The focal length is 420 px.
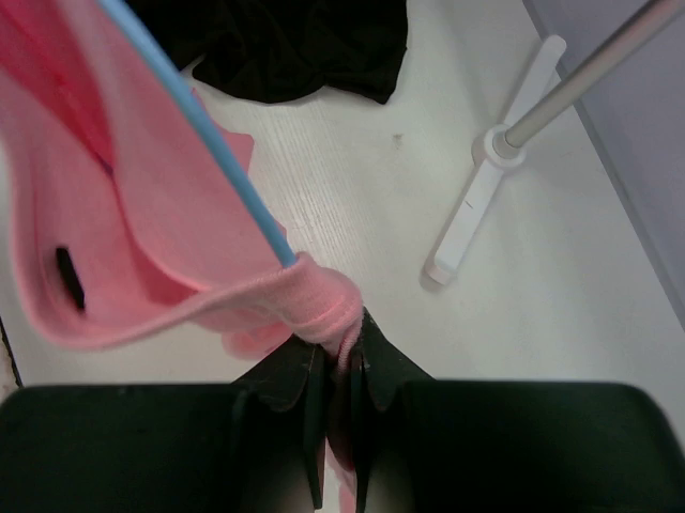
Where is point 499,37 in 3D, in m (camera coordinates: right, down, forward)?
(0.214, -0.289, 0.557)

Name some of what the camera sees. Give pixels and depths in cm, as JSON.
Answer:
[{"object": "ribbed collar", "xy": [321, 299], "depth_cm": 10.9}]

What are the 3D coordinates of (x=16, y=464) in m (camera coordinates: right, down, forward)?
(-0.024, 0.015, 0.031)

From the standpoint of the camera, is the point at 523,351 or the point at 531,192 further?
the point at 531,192

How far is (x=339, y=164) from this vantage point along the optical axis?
0.479 metres

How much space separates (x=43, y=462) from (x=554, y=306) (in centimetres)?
54.8

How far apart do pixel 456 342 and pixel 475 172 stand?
19.9 cm

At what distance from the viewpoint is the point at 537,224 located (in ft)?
1.692

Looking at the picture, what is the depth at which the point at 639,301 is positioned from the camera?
0.525 meters

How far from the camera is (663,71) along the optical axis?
1.567 ft

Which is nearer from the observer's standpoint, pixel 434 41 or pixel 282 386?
pixel 282 386

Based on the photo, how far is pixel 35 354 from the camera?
384mm

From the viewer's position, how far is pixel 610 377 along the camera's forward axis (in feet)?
1.632

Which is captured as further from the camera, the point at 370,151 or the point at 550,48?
the point at 550,48

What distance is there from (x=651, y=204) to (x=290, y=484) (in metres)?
0.636

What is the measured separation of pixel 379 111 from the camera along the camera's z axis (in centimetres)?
50.1

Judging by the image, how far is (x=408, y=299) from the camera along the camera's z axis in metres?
0.465

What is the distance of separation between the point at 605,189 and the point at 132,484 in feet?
2.099
